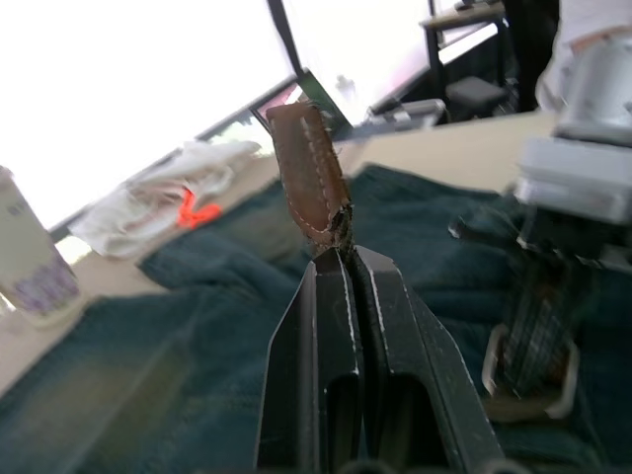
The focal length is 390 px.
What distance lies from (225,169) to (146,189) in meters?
0.141

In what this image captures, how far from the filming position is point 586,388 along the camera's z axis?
0.646ft

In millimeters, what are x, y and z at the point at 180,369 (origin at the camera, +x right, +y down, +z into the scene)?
(-107, 106, 308)

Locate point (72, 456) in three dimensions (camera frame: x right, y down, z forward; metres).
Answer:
(-0.173, 0.156, 0.274)

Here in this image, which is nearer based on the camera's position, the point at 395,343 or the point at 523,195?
the point at 395,343

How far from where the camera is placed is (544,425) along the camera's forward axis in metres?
0.191

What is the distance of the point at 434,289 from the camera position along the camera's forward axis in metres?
0.300

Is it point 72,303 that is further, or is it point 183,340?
point 72,303

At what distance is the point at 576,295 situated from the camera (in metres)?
0.187

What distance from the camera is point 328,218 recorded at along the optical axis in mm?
97

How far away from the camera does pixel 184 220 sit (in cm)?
59.0

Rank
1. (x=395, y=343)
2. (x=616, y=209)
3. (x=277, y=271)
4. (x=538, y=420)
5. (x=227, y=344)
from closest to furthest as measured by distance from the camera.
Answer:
(x=395, y=343) < (x=616, y=209) < (x=538, y=420) < (x=227, y=344) < (x=277, y=271)

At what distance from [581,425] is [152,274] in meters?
0.428

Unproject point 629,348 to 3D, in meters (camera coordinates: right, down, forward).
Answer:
(0.170, 0.060, 0.207)

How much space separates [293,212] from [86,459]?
273mm

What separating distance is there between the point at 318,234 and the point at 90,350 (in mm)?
368

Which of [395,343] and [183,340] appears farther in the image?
[183,340]

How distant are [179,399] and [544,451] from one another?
0.233 m

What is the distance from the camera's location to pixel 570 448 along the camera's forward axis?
179 mm

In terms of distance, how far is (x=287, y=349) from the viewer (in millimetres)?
65

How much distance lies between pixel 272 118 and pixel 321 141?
0.64 inches

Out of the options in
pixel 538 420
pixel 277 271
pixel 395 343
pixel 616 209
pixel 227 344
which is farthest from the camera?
pixel 277 271

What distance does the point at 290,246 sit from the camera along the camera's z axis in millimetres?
421
